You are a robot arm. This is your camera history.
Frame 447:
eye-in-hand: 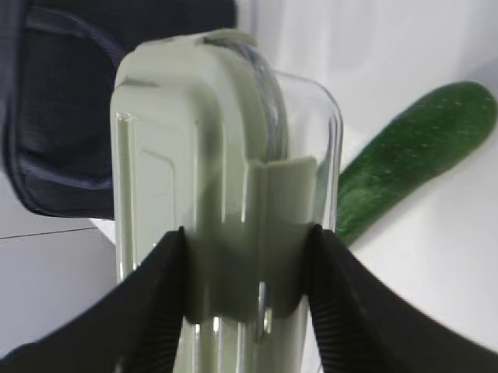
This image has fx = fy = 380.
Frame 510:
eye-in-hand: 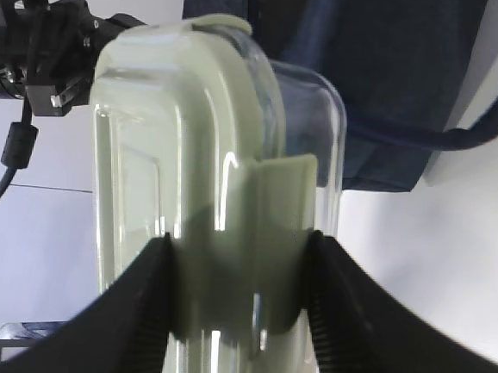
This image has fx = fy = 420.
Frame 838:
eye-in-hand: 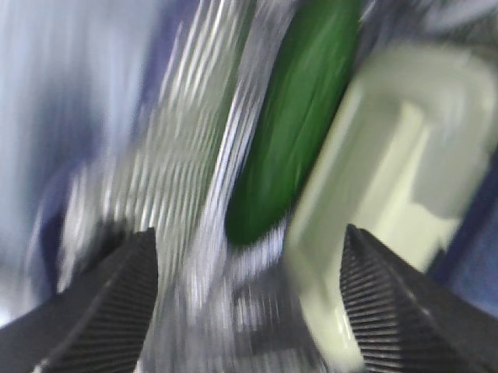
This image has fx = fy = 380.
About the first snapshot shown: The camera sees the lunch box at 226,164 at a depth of 102 mm.
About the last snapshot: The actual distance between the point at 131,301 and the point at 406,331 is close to 64 mm.
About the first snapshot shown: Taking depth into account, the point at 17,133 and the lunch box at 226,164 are 282 mm apart.
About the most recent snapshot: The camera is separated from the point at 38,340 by 65 mm.
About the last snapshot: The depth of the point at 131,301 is 97 mm.
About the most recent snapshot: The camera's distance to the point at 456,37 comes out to 209 mm.
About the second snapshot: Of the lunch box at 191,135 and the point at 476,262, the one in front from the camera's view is the lunch box at 191,135.
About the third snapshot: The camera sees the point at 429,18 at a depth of 222 mm.
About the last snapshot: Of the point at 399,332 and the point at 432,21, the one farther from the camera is the point at 432,21.
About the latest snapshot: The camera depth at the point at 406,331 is 77 mm.
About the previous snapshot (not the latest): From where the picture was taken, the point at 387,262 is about 416 mm away.
